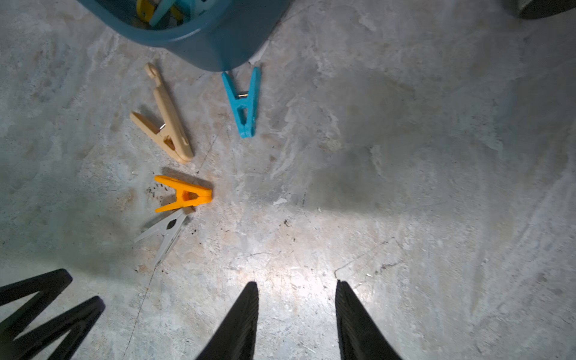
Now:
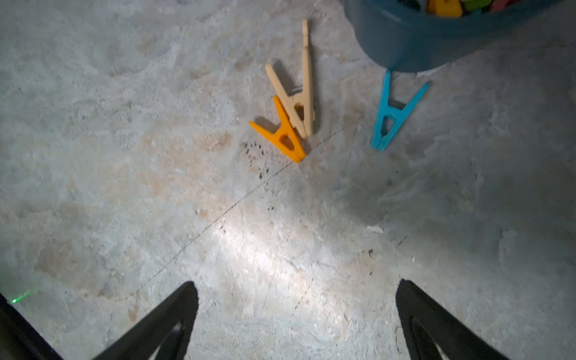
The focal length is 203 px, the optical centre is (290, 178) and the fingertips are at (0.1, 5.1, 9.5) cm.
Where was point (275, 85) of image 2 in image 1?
[144, 129]
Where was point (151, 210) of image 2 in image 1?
[98, 291]
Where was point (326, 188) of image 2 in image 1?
[228, 190]
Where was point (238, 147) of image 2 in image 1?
[145, 195]
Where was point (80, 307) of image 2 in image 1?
out of view
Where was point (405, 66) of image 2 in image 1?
[234, 62]
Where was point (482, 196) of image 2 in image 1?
[342, 131]
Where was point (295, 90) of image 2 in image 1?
[163, 125]
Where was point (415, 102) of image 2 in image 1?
[254, 85]
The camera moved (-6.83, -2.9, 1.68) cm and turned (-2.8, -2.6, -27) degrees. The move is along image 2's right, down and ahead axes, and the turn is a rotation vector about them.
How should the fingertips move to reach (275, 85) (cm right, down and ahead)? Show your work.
Same point in image 1: (144, 129)
Lens distortion: small
With the camera's turn undone = (144, 129) rotated by (2.8, 2.6, 27) degrees = (194, 61)
Disparity in x = 194 - 275 = -81 px
Pixels from centre = 194 - 290 = -96 px
Depth = (focal length * move right - pixels from centre * move ahead) / disparity = (203 * (-6.83) - (-96) * 1.68) / (-81) = (-1386.49 - (-161.28)) / (-81) = -1225.21 / (-81) = 15.1 cm
Right of the camera ~ -1.1 cm
Down from the camera ~ -6.5 cm
Offset = (right, down, depth) - fingertips = (-1.1, -6.5, 15.1) - (0.1, 5.1, 9.5) = (-1.2, -11.6, 5.6) cm
Between the fingers? no
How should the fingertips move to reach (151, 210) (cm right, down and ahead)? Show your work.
Same point in image 1: (98, 291)
Lens distortion: small
With the camera's turn undone = (98, 291) rotated by (2.8, 2.6, 27) degrees = (91, 183)
Disparity in x = 91 - 151 = -60 px
Pixels from centre = 91 - 290 = -199 px
Depth = (focal length * move right - pixels from centre * move ahead) / disparity = (203 * (-6.83) - (-199) * 1.68) / (-60) = (-1386.49 - (-334.32)) / (-60) = -1052.17 / (-60) = 17.5 cm
Right of the camera ~ -12.1 cm
Down from the camera ~ 2.6 cm
Offset = (right, down, depth) - fingertips = (-12.1, 2.6, 17.5) - (0.1, 5.1, 9.5) = (-12.2, -2.5, 8.0) cm
Between the fingers? no
